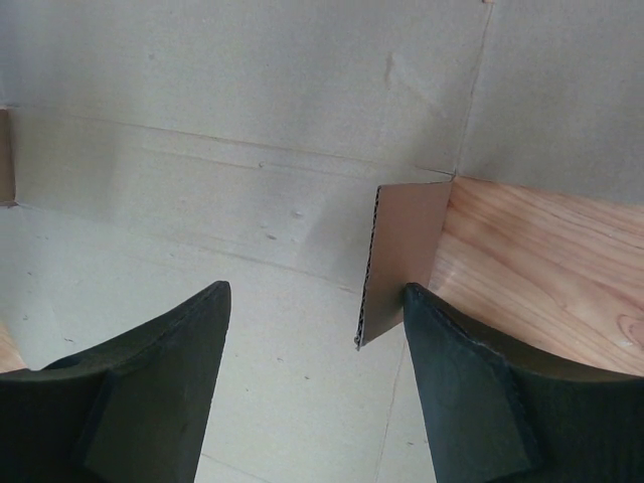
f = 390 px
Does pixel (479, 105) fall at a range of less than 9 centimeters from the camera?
No

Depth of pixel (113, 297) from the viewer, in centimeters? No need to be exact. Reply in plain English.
Pixel (113, 297) lies at roughly 27 centimeters from the camera.

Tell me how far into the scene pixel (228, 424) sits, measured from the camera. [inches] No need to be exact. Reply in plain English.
From where the picture was taken, pixel (228, 424) is about 11 inches away.

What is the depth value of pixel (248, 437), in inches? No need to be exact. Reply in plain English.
The distance between the lens and pixel (248, 437) is 11 inches.

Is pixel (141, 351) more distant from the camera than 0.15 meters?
No

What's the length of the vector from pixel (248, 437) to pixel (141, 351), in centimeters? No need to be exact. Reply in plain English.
As the crow flies, pixel (248, 437) to pixel (141, 351) is 22 centimeters.

